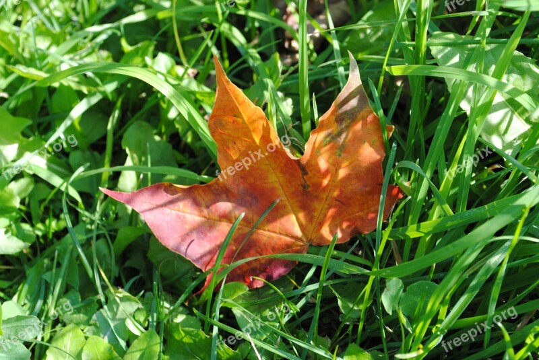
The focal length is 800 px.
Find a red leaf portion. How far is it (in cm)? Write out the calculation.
Position in the image: (271, 177)
Opposite edges: (152, 230), (391, 129)
Size in the image = sqrt((391 - 152)^2 + (230 - 129)^2) = 259 px
Real size ≈ 11.0 cm
Depth = focal length * real size / size in the image = 800 * 11.0 / 259 = 34.0 cm
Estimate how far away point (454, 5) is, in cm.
41.2
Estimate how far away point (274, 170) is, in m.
0.339
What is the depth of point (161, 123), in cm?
41.6
